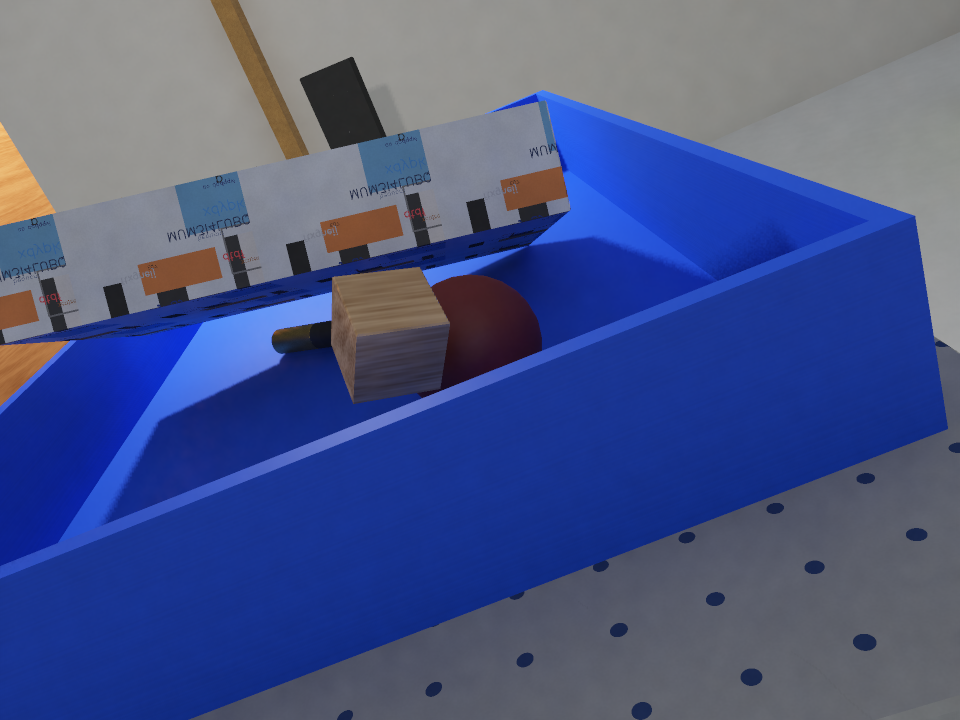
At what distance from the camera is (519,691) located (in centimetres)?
22.5

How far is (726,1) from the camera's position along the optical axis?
3.508 m

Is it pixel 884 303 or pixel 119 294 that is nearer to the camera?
pixel 884 303

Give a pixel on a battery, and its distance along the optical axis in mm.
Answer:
(302, 337), 550 mm

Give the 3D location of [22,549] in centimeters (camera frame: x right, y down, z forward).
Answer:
(-23.3, 9.7, 40.1)

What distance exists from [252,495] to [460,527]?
0.065m

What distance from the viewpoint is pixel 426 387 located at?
0.320 metres

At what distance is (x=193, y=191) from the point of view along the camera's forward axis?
0.383 m

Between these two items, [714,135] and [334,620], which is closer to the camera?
[334,620]

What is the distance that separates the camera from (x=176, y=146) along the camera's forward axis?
3.225m

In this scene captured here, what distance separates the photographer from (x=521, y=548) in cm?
25.5

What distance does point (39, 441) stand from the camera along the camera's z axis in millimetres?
448

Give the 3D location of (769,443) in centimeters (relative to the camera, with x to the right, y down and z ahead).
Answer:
(9.2, 2.6, 25.0)

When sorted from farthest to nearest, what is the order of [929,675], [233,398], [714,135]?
[714,135]
[233,398]
[929,675]

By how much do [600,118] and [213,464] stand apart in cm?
33.4

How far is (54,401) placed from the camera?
0.477 meters

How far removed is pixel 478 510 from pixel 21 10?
348.8 cm

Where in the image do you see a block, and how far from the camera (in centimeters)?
(388, 333), 29.1 centimeters

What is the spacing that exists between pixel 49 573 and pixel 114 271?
0.186 meters
